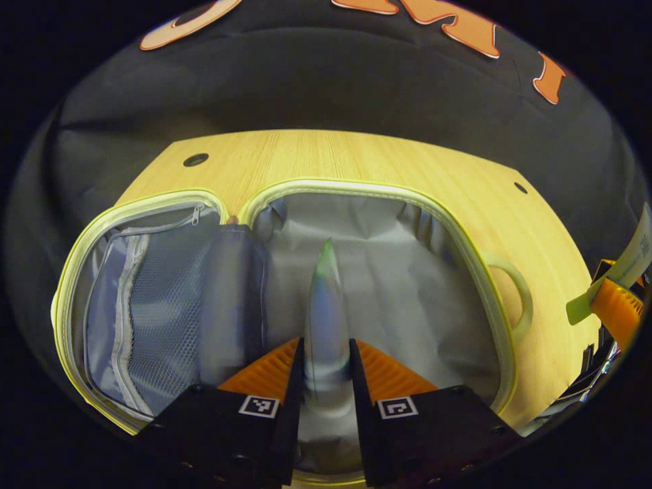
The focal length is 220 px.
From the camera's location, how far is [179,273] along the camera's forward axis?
168 millimetres

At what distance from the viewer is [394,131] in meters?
0.46

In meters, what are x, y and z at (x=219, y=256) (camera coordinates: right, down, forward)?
(-0.083, 0.010, 0.155)

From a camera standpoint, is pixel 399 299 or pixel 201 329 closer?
pixel 201 329

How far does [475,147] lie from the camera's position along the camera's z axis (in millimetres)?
471

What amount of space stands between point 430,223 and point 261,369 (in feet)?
0.76

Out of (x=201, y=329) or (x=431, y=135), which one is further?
(x=431, y=135)

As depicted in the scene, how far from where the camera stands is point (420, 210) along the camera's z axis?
0.752 ft

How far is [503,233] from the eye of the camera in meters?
0.31

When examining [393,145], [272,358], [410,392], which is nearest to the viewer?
[410,392]

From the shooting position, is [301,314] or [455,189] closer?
[301,314]

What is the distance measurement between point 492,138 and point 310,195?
0.61 metres

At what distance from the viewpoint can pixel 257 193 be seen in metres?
0.20

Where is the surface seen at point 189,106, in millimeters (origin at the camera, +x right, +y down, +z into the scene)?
(-314, -359, 324)

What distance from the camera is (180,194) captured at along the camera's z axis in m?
0.19

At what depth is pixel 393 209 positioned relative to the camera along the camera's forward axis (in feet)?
0.78

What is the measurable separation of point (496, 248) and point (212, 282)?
0.40 m

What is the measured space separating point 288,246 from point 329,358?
148mm

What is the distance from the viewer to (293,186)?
0.22 metres

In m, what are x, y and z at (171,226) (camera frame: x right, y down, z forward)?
(-0.171, -0.024, 0.196)

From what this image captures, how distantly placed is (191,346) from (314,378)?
104 mm

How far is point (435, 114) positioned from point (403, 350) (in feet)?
1.83

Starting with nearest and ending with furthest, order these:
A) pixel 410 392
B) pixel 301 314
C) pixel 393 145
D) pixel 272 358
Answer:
pixel 410 392
pixel 272 358
pixel 301 314
pixel 393 145
